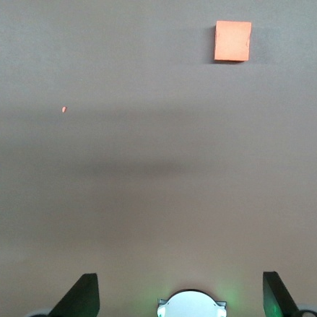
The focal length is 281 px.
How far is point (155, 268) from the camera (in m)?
0.73
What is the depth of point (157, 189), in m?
0.65
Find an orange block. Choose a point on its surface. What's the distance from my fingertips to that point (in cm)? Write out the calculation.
Where the fingertips would meet: pixel (181, 276), depth ≈ 16.4 cm
Orange block: pixel (232, 41), depth ≈ 50.9 cm
Forward = object depth - fingertip depth = 50.9 - 16.4 = 34.5 cm
Right of the fingertips ≈ 7.1 cm
Down from the fingertips ≈ -30.3 cm
Straight-line distance = √(forward² + right² + down²) = √(34.5² + 7.1² + (-30.3)²) = 46.5 cm
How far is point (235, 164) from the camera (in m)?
0.62
